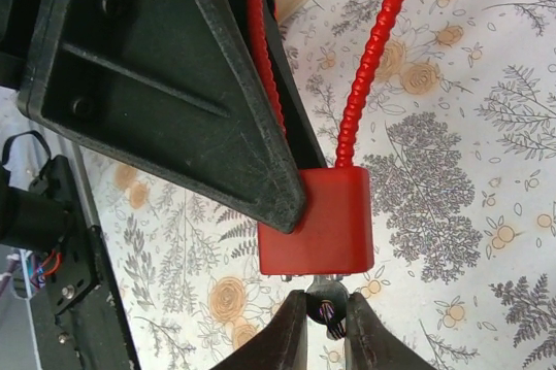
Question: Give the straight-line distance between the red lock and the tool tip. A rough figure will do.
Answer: I estimate 28 millimeters.

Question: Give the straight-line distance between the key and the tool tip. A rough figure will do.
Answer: I estimate 13 millimeters.

